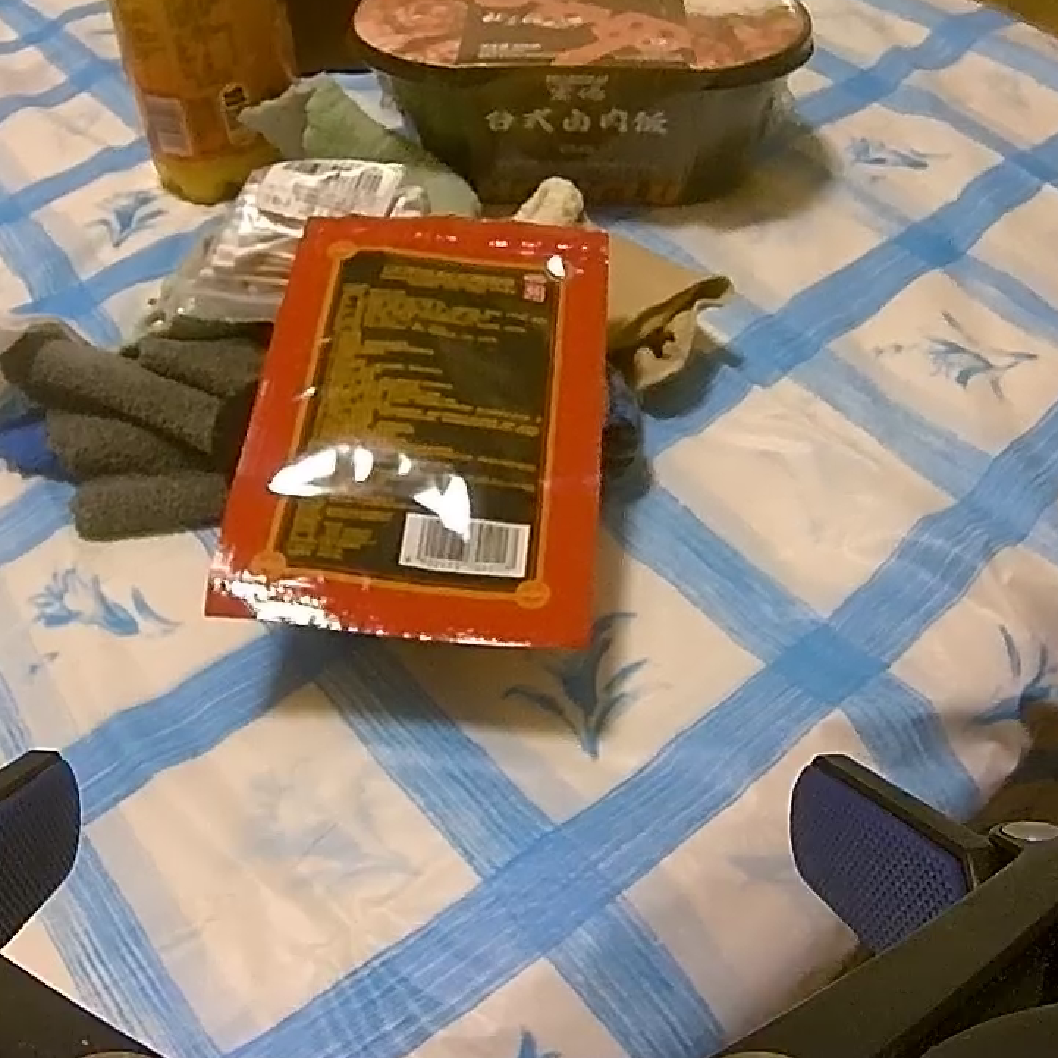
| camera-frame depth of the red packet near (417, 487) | 32.7 cm |
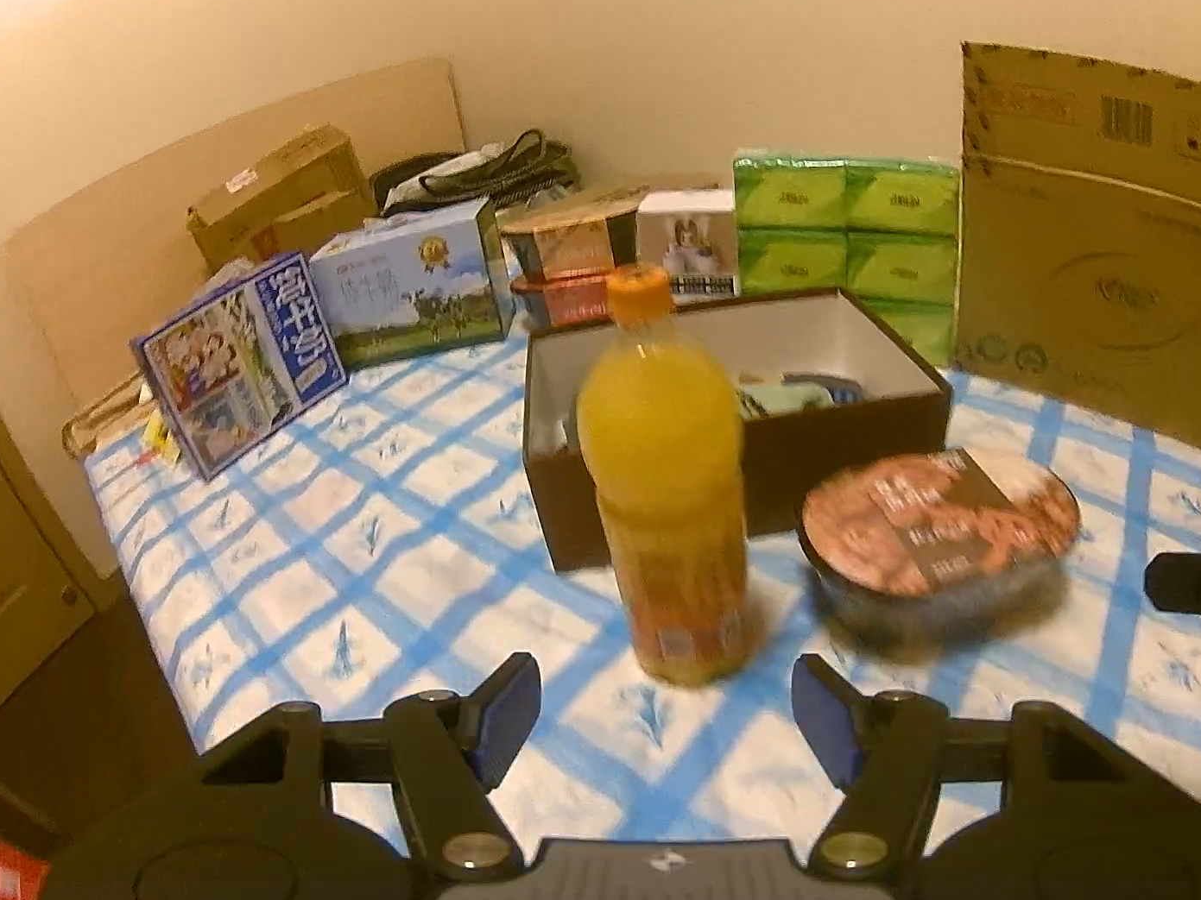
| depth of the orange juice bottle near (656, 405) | 31.2 cm |
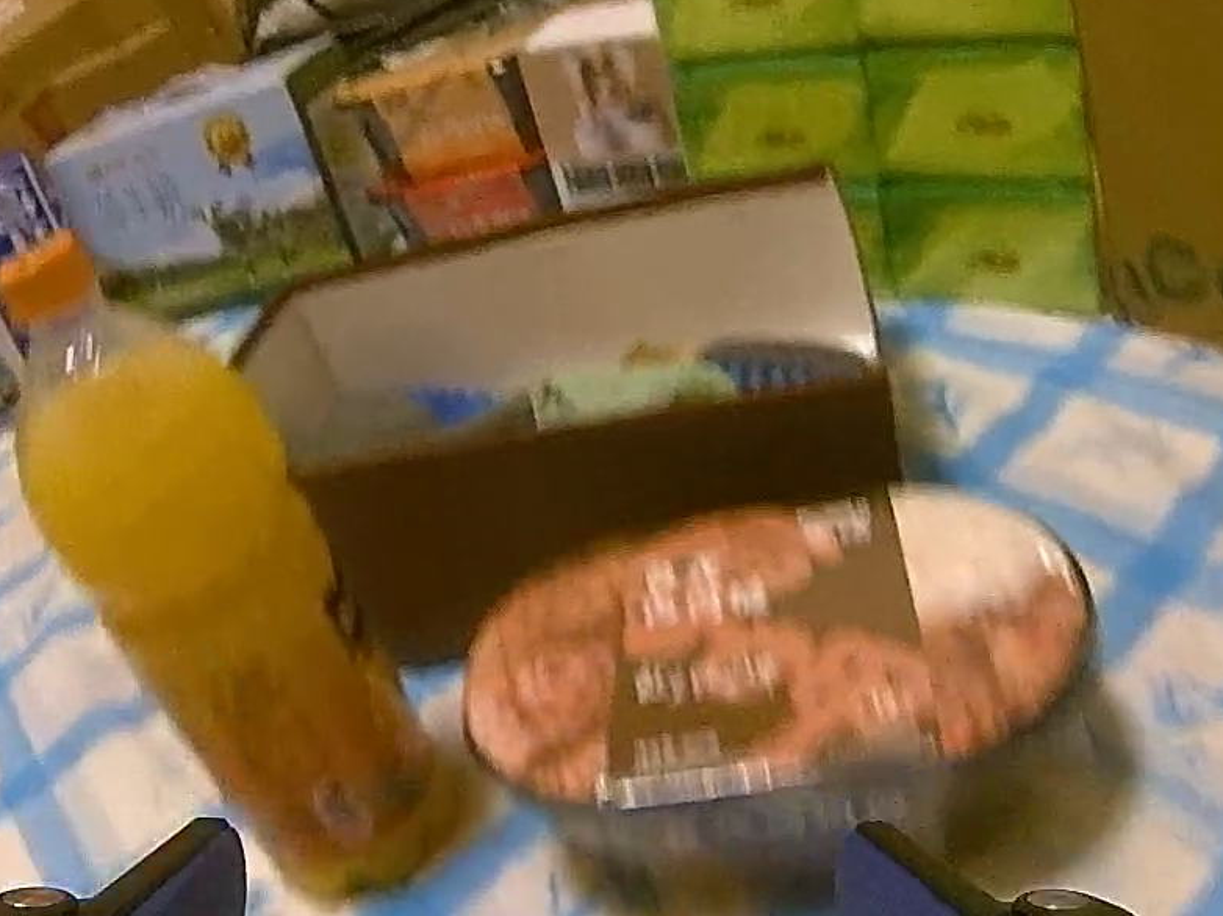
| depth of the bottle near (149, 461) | 35.1 cm |
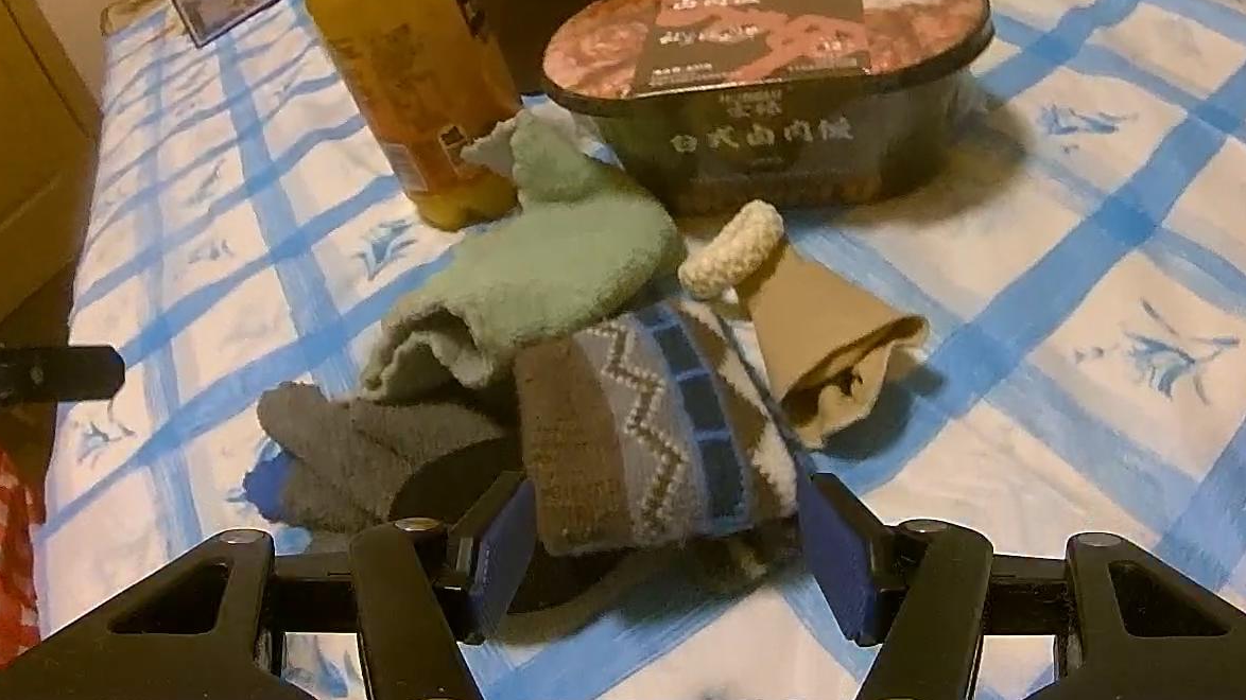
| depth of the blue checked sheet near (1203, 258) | 29.1 cm |
